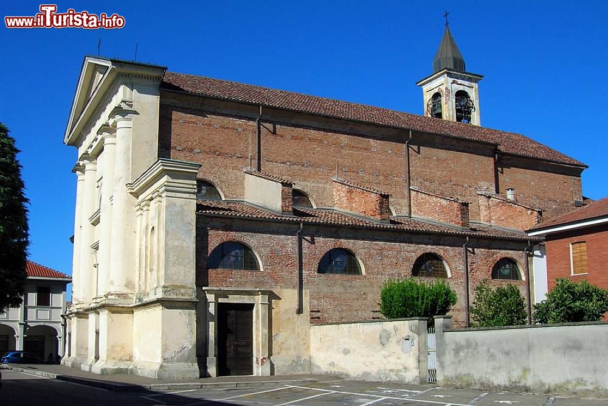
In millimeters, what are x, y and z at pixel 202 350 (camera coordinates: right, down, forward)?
(-3050, 4432, 20312)

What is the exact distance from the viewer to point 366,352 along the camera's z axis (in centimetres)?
1964

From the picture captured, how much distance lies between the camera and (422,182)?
29391 millimetres

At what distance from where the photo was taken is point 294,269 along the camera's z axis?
22344mm

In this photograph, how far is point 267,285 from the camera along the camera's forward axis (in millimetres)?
21844

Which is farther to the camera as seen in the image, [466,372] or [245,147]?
[245,147]

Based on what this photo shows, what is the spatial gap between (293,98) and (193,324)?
12102 millimetres

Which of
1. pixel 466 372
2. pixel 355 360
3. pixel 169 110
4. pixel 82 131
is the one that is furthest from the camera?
pixel 82 131

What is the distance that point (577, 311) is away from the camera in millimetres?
16641

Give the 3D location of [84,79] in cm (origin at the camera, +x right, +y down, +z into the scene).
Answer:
(-888, -500, 2731)

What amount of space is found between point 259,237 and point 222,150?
4.65 meters

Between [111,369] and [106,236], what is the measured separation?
5190 mm

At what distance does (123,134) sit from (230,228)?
17.4 ft

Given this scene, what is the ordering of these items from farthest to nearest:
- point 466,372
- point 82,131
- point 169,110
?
point 82,131, point 169,110, point 466,372

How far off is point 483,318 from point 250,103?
38.2 feet

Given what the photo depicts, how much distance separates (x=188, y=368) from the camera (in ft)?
63.8

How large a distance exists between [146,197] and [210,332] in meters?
4.89

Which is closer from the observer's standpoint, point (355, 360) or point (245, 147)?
point (355, 360)

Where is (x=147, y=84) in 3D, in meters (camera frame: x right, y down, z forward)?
(-5.51, -4.17, 23.72)

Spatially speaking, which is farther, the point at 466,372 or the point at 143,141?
the point at 143,141

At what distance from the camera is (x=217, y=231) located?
2128 cm

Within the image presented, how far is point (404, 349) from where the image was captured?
1822 centimetres

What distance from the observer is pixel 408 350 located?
711 inches
